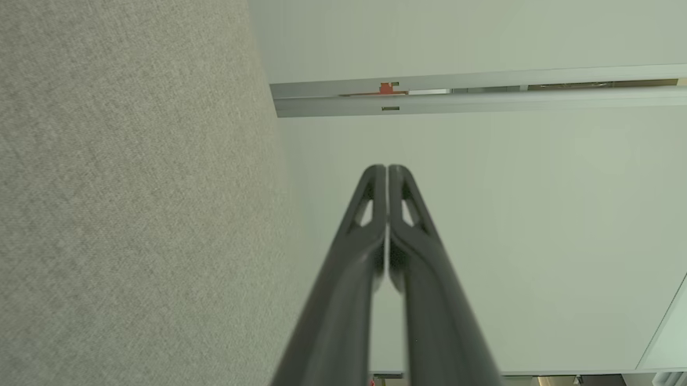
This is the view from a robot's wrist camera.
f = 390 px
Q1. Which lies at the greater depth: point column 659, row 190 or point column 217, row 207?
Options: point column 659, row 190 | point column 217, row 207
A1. point column 659, row 190

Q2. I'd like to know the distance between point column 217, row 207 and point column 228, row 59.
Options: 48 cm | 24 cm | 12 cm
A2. 12 cm

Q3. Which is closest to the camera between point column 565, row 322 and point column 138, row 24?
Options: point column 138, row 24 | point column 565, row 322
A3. point column 138, row 24

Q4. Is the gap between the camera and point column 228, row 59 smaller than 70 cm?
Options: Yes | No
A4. Yes

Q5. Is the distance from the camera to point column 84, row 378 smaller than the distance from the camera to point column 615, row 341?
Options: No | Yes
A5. Yes

